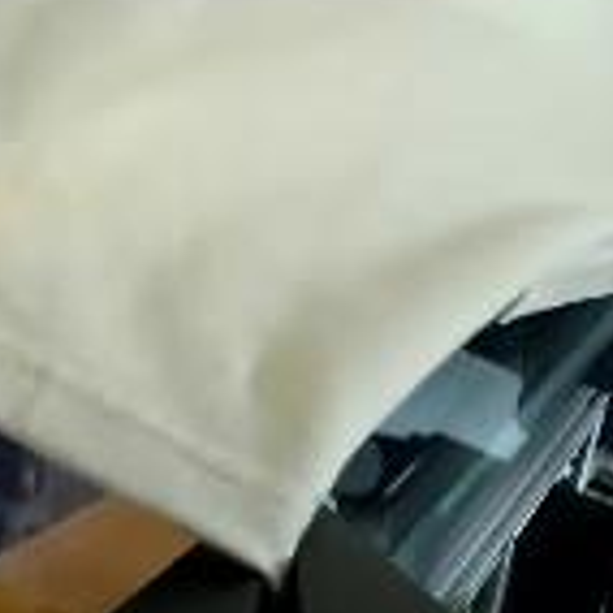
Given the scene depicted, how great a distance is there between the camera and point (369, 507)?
55.0cm

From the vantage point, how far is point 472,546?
0.72 metres

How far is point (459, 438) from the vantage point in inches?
25.08

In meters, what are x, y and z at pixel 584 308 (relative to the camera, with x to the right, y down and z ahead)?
(0.212, 0.002, 0.797)

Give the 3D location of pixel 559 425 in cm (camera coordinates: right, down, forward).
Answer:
(20.8, 9.8, 85.7)

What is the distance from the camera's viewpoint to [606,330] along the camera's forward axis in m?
0.89

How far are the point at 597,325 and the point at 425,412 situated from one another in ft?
1.10

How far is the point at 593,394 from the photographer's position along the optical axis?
952 millimetres

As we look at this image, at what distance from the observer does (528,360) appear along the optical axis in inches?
28.00

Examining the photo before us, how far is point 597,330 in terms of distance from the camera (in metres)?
0.86

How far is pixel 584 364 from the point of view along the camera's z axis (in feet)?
2.82

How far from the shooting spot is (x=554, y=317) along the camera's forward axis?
2.409ft

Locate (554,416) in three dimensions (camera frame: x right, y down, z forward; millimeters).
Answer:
(199, 89, 836)
